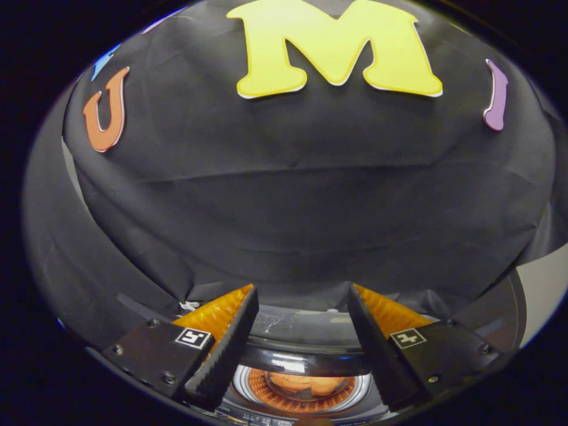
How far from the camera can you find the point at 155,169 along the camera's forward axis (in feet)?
1.38

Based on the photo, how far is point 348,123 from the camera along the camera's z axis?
0.29 meters

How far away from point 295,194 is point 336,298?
62.9cm

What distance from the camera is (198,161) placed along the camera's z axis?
391 millimetres

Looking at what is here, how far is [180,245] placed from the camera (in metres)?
0.66

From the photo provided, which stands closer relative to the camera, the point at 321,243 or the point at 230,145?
the point at 230,145

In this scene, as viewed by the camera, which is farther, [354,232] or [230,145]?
[354,232]

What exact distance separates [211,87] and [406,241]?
66.9 centimetres

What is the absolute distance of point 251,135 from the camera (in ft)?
1.10

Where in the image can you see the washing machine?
(300, 349)

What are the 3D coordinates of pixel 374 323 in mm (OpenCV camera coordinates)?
(50, 74, 82)

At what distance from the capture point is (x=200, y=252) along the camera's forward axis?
674 millimetres

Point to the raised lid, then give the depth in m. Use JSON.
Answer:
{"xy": [300, 324], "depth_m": 0.255}

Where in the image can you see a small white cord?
(189, 306)

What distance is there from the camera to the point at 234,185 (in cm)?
42.6

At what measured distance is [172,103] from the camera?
0.947 ft

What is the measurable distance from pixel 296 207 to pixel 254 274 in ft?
1.40

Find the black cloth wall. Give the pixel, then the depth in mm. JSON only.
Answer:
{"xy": [300, 195], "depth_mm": 420}

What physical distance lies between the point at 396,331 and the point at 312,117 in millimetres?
350

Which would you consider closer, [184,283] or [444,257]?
[444,257]

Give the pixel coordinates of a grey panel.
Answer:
(546, 284)

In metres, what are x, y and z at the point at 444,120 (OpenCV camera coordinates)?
(0.308, -0.217, 0.228)
